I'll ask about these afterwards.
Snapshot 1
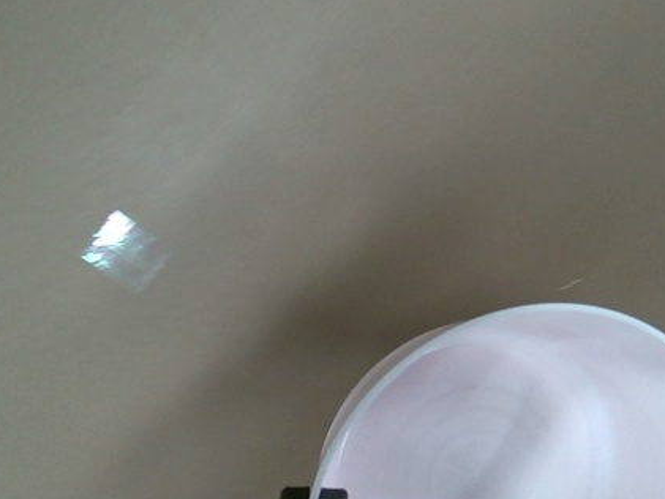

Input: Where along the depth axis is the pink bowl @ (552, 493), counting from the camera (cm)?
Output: 19.6 cm
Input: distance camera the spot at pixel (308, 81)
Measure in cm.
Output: 27.0 cm
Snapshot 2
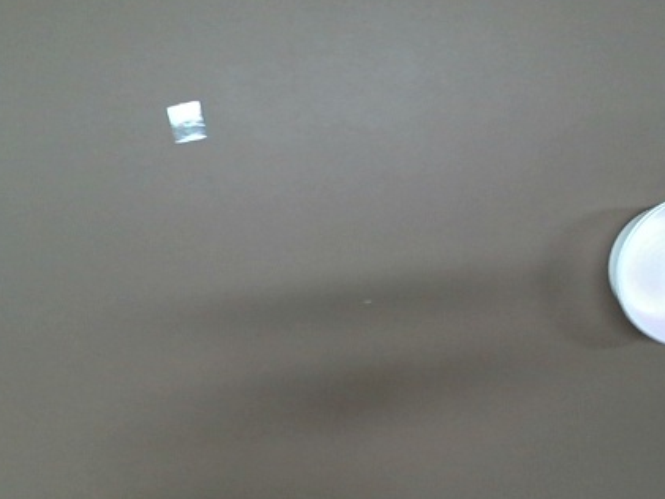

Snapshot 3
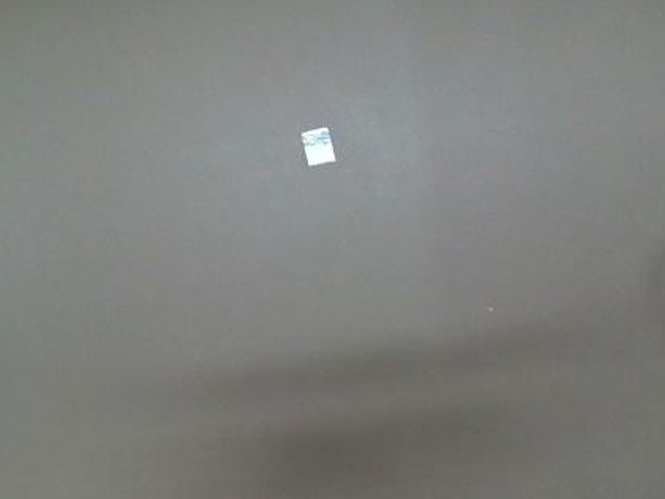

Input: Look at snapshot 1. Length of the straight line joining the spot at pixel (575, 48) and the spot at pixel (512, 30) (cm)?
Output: 3.1 cm
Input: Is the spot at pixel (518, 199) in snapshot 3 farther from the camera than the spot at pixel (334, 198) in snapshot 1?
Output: yep
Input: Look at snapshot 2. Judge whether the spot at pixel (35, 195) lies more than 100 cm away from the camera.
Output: nope
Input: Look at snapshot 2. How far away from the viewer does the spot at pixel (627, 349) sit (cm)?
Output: 51.8 cm
